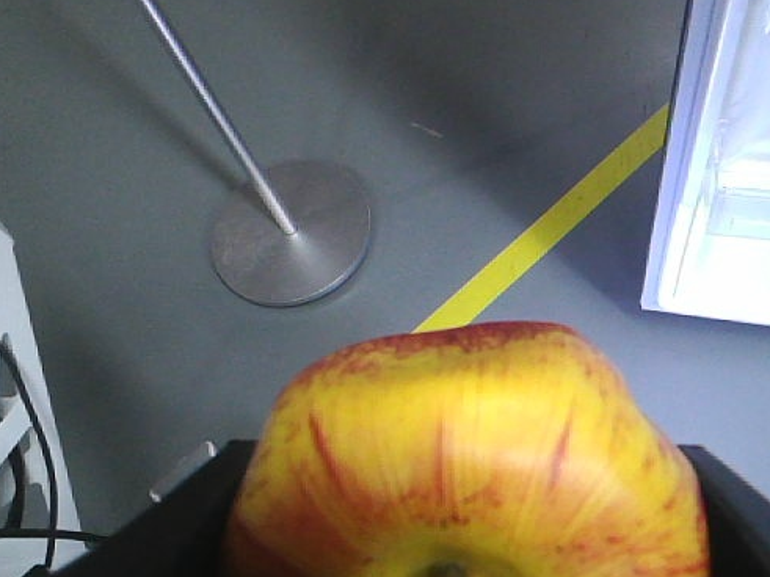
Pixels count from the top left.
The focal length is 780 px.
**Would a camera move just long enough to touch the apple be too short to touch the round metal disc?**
yes

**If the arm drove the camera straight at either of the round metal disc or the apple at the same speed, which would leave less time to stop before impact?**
the apple

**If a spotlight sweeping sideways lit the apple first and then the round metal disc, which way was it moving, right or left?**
left

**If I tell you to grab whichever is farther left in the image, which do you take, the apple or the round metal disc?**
the round metal disc

